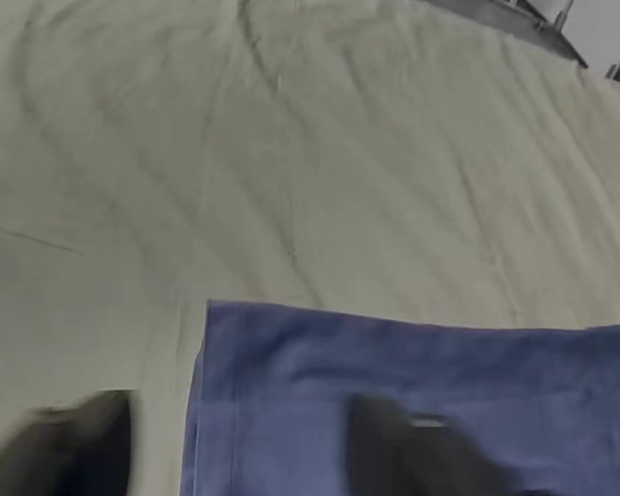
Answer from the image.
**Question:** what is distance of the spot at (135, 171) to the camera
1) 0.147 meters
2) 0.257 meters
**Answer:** 2

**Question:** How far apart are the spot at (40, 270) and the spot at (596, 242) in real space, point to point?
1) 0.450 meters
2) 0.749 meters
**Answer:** 1

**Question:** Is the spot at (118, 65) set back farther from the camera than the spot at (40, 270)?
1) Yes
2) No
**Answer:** 1

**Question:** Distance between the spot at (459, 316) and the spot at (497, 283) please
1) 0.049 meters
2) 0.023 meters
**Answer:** 1

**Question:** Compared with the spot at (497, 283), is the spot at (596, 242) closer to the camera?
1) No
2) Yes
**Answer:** 1

